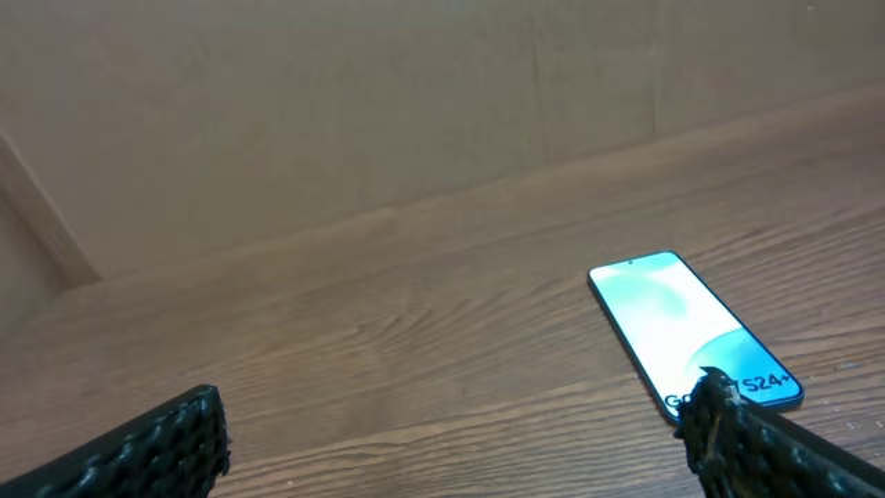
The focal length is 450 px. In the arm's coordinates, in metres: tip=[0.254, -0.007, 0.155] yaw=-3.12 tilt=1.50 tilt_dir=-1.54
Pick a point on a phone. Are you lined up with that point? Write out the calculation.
Phone: pixel (683, 334)
Going straight down, the gripper lands: below the picture
Offset right in the picture ≈ 0.131 m
Offset up in the picture ≈ 0.164 m
Picture right, in the arm's axes = (cos(yaw), sin(yaw)) = (cos(-3.12), sin(-3.12)) = (-1.000, -0.022)
Picture up, in the arm's axes = (-sin(yaw), cos(yaw)) = (0.022, -1.000)
Move = offset right × picture right + offset up × picture up = 0.131 × (-1.000, -0.022) + 0.164 × (0.022, -1.000) = (-0.127, -0.167) m
Goal = tip + move = (0.254, -0.007) + (-0.127, -0.167) = (0.127, -0.174) m
Distance to move = √((-0.127)² + (-0.167)²) = 0.210 m
Lined up (within 0.02 m)? 0.210 ≥ 0.02, so no
